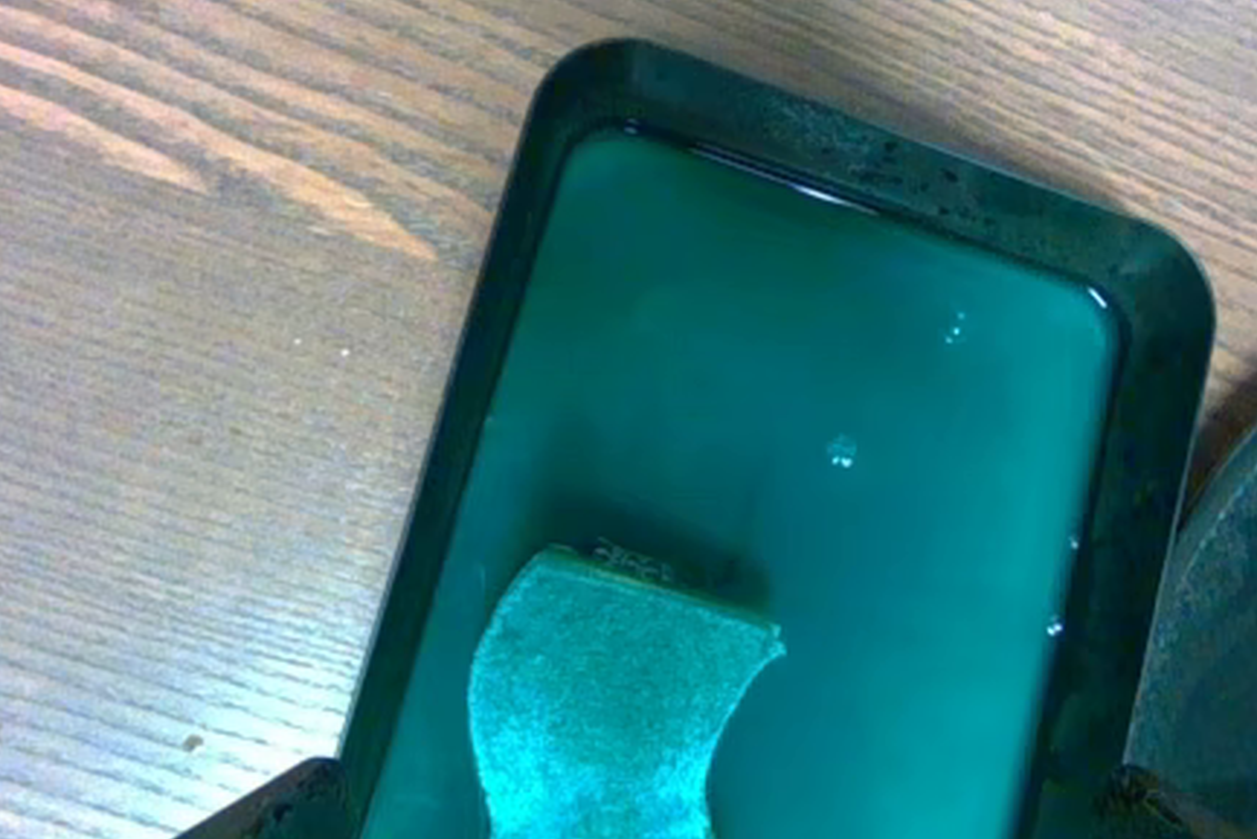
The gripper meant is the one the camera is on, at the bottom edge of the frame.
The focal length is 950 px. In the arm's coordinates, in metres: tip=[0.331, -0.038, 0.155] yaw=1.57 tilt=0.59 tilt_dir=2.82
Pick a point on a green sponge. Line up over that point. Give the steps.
Green sponge: pixel (616, 663)
Going straight down, the gripper lands at: (600, 674)
Gap right in the image ≈ 0.003 m
Gap up in the image ≈ 0.003 m
Image right, in the arm's axes = (cos(yaw), sin(yaw)) = (cos(1.57), sin(1.57)) = (0.001, 1.000)
Image up, in the arm's axes = (-sin(yaw), cos(yaw)) = (-1.000, 0.001)
Move = gap right * image right + gap up * image up = 0.003 * (0.001, 1.000) + 0.003 * (-1.000, 0.001) = (-0.003, 0.003) m
Goal = tip + move = (0.331, -0.038) + (-0.003, 0.003) = (0.328, -0.035) m
Length of the move = sqrt((-0.003)^2 + 0.003^2) = 0.004 m
Already lined up (within 0.02 m)? 0.004 < 0.02, so yes
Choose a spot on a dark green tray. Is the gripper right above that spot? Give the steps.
Dark green tray: pixel (605, 468)
Going straight down, the gripper lands at: (600, 674)
Gap right in the image ≈ 0.002 m
Gap up in the image ≈ 0.052 m
Image right, in the arm's axes = (cos(yaw), sin(yaw)) = (cos(1.57), sin(1.57)) = (0.001, 1.000)
Image up, in the arm's axes = (-sin(yaw), cos(yaw)) = (-1.000, 0.001)
Move = gap right * image right + gap up * image up = 0.002 * (0.001, 1.000) + 0.052 * (-1.000, 0.001) = (-0.052, 0.002) m
Goal = tip + move = (0.331, -0.038) + (-0.052, 0.002) = (0.279, -0.036) m
Length of the move = sqrt((-0.052)^2 + 0.002^2) = 0.052 m
Lined up (within 0.02 m)? 0.052 >= 0.02, so no
